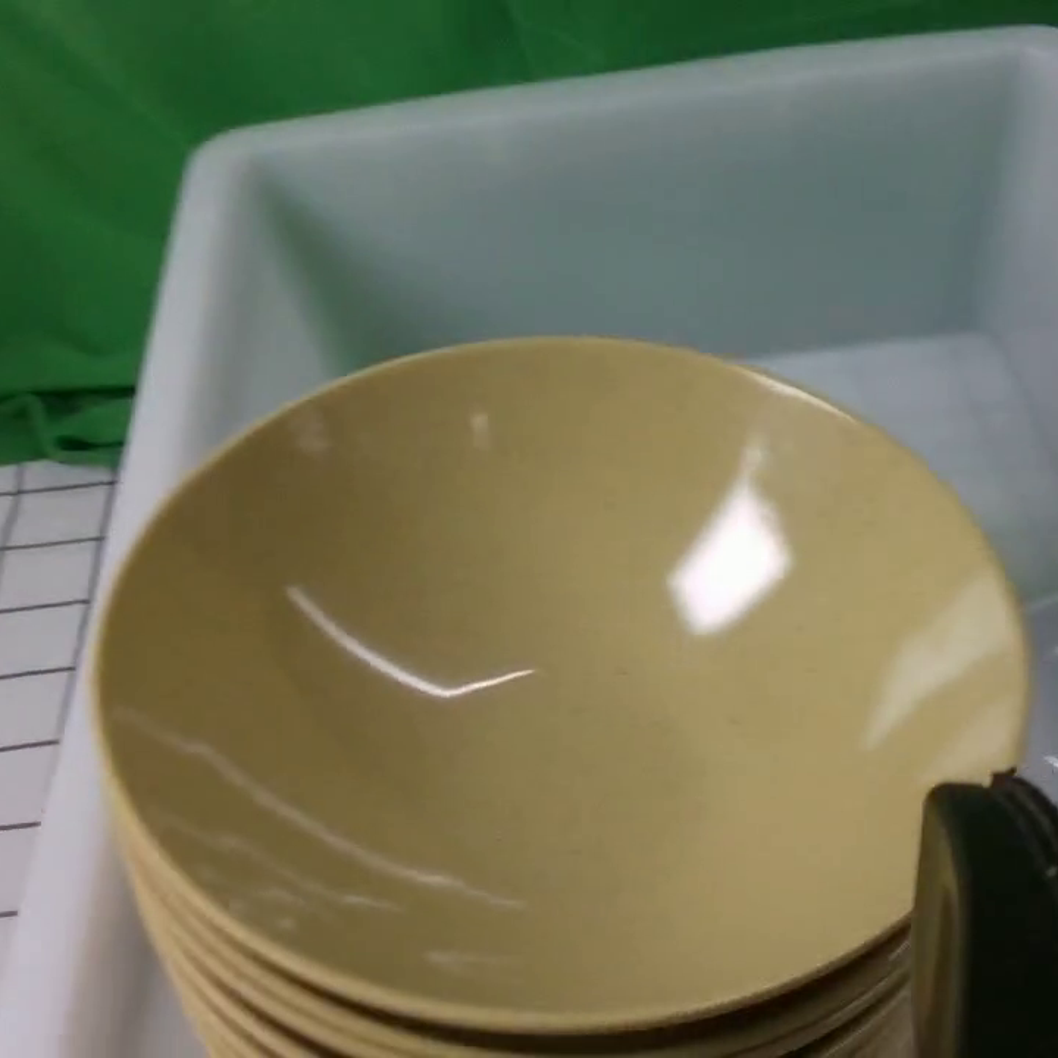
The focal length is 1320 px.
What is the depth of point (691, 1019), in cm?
24.4
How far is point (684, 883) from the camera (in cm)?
34.5
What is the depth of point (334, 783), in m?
0.36
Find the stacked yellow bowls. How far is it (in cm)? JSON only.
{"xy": [545, 660], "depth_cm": 40.1}
